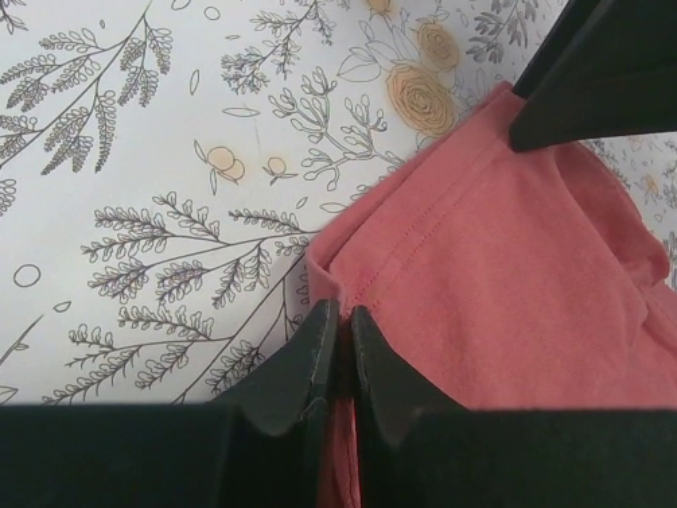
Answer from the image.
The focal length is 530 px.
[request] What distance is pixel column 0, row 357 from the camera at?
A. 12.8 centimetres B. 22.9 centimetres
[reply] A. 12.8 centimetres
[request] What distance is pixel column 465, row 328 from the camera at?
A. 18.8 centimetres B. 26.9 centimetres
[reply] A. 18.8 centimetres
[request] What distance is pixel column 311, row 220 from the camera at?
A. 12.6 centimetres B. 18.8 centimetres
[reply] B. 18.8 centimetres
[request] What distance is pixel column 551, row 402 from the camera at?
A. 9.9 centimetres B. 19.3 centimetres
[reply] B. 19.3 centimetres
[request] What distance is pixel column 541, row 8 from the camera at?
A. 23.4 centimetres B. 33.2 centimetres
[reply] B. 33.2 centimetres
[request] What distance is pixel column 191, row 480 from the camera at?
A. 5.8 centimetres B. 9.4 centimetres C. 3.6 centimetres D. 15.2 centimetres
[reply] C. 3.6 centimetres
